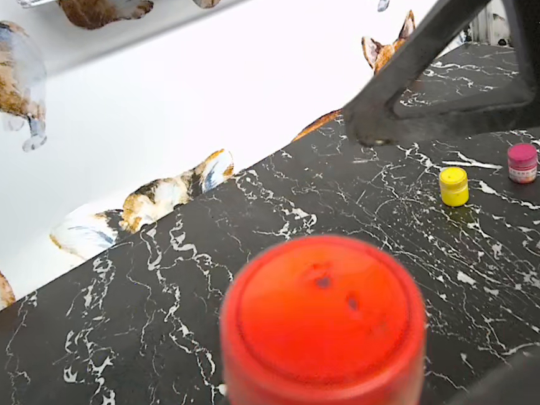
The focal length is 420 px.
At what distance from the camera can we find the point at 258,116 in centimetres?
74.5

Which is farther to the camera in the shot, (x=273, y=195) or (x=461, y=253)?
(x=273, y=195)

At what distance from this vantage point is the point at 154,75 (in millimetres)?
652

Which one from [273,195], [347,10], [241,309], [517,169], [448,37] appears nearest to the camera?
[241,309]

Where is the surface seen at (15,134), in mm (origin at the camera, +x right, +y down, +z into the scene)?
(-331, -89, 606)

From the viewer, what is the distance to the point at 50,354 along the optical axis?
0.538 meters

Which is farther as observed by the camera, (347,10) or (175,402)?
(347,10)

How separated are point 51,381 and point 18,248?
23.1 cm

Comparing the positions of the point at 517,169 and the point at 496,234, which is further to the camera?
the point at 517,169

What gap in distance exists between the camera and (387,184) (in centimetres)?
56.5

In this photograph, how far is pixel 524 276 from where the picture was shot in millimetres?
389

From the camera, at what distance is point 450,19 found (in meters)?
0.114

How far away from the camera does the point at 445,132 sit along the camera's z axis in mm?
135

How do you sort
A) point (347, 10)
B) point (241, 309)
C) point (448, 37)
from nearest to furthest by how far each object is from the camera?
point (241, 309) → point (448, 37) → point (347, 10)

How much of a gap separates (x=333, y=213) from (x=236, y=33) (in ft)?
1.081

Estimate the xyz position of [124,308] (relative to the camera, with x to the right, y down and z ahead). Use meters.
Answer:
(-0.168, 0.114, 0.554)

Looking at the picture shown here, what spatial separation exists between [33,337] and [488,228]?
0.549 m

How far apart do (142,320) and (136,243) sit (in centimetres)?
15.7

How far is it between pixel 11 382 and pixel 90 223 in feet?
0.748

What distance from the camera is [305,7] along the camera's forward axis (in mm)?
708

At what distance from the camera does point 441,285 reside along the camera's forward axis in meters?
0.418

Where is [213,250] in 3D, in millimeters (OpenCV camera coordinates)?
(-69, 56, 583)

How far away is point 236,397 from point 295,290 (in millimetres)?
16
